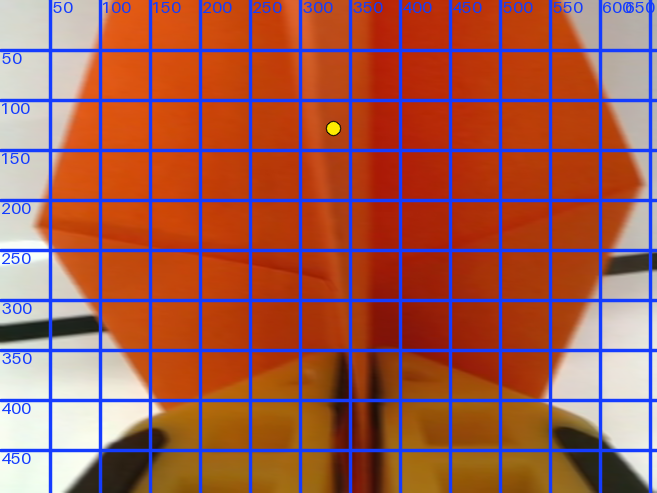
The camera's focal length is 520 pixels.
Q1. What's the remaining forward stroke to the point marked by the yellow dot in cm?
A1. Measured along the approach axis, the fingertips are short of the point marked by the yellow dot by 2.3cm.

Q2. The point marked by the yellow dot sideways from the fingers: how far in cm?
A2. Seen from the wrist camera, the point marked by the yellow dot is offset from the fingertips by 0.4cm left.

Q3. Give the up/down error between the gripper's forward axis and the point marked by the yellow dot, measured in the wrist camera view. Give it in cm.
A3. In the eye-in-hand camera, the up/down gap between the gripper's aim and the point marked by the yellow dot is 3.9cm up.

